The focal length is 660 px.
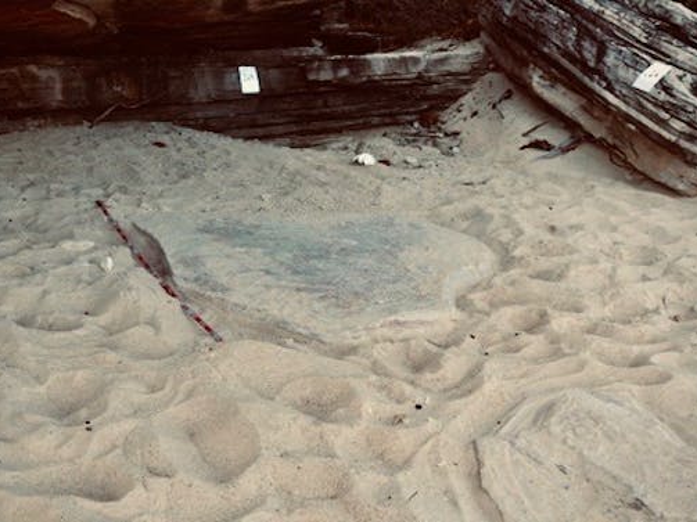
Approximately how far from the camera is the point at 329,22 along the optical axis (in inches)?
233

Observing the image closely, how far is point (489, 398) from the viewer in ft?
8.13

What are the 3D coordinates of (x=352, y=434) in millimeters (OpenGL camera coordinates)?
(13, -584, -2222)

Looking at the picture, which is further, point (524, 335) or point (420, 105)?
point (420, 105)

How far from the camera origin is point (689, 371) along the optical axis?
2.63 meters

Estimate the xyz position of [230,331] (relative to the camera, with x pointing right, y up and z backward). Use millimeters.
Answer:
(-510, -306, -2823)

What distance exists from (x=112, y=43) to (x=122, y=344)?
3.19 meters

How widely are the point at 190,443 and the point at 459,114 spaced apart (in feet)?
16.5

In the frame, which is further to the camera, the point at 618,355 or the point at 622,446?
the point at 618,355

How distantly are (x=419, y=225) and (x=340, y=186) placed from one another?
92 cm

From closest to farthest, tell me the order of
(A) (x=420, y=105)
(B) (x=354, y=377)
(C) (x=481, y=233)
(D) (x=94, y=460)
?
(D) (x=94, y=460) < (B) (x=354, y=377) < (C) (x=481, y=233) < (A) (x=420, y=105)

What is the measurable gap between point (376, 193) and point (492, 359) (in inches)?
86.5

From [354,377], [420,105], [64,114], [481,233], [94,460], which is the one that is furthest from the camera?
[420,105]

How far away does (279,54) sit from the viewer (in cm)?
557

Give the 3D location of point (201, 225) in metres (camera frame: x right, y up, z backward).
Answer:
(-0.85, 0.21, -3.78)

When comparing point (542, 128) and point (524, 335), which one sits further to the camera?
point (542, 128)

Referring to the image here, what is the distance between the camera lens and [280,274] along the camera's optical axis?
326 cm

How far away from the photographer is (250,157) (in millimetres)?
5098

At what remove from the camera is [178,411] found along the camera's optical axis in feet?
7.36

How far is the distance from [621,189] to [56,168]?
3960 mm

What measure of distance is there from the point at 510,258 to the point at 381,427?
169 centimetres

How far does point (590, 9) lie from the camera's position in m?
5.10

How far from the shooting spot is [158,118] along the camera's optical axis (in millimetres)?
5492
